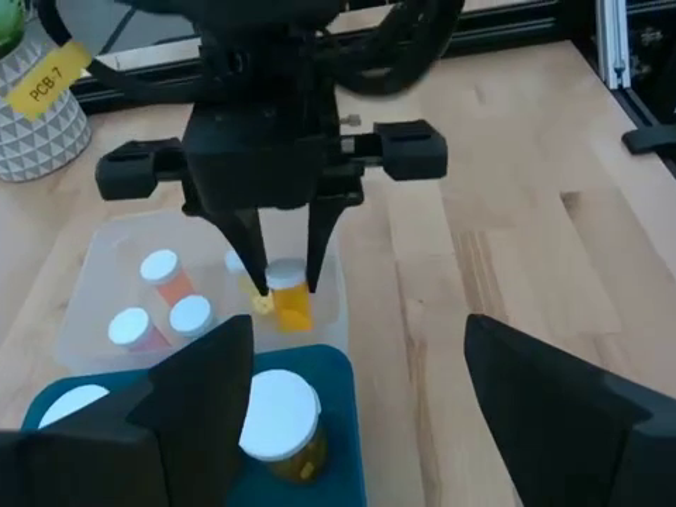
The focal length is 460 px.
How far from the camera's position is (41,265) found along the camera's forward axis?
16.52 inches

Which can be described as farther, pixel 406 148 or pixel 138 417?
pixel 406 148

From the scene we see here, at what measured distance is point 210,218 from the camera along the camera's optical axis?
0.791 feet

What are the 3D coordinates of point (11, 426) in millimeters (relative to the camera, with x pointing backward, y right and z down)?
(-314, -235, 124)

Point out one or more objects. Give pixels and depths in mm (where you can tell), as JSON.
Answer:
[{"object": "clear bin", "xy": [97, 282]}, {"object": "amber bottle", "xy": [293, 306], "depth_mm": 280}]

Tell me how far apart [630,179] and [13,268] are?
561 mm

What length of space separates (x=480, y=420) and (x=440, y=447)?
3.0 centimetres

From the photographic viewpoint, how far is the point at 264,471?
0.890 ft

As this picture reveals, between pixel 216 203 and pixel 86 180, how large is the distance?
396 mm

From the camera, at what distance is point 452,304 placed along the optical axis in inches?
13.01

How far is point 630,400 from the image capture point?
66 mm

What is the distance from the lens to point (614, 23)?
46.6 cm

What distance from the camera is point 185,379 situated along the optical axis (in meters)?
0.07

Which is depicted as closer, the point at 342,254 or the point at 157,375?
the point at 157,375

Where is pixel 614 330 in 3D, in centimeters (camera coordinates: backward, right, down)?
(-30.1, 18.0, 5.0)

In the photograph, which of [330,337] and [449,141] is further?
[449,141]

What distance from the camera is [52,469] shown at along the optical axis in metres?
0.04

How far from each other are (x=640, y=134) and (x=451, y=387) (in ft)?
0.97
